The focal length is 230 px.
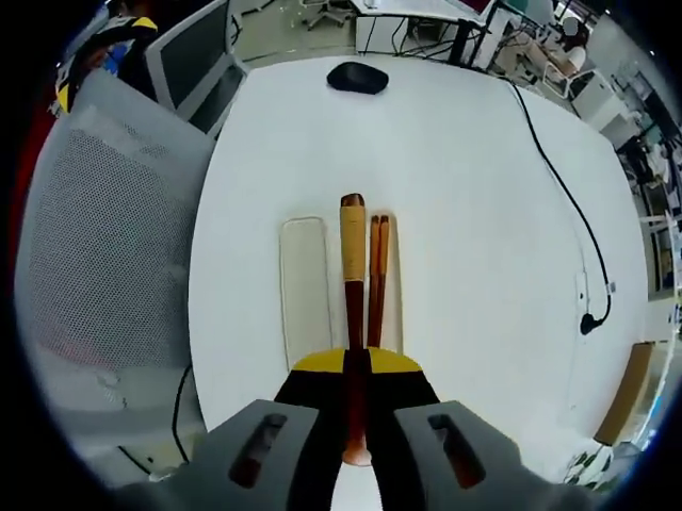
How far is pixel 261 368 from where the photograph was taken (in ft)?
0.685

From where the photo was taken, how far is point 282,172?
0.858 feet

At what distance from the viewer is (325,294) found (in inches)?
8.95

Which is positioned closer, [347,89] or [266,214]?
[266,214]

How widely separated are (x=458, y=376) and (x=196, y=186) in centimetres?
43.2

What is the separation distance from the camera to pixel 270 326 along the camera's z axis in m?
0.220

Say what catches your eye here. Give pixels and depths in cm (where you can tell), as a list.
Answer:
- long tray (306, 287): 22.9 cm
- wooden utensil (353, 267): 13.3 cm
- black cable (562, 184)
- black mouse (358, 77): 27.8 cm
- grey mesh chair (97, 245)
- white table (469, 213): 24.7 cm

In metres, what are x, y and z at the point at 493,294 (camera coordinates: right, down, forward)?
(0.166, 0.055, 0.225)

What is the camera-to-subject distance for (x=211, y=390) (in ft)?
0.654

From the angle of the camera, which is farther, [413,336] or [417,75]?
[417,75]

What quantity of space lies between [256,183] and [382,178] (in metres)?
0.157

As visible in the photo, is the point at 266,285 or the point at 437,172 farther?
the point at 437,172

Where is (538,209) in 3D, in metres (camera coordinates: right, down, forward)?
(0.279, -0.059, 0.250)

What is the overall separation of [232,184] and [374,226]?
0.634ft

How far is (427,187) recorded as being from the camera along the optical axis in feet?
0.837

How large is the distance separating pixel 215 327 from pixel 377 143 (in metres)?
0.306

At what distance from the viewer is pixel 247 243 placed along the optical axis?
241 millimetres

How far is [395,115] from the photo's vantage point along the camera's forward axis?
0.928ft
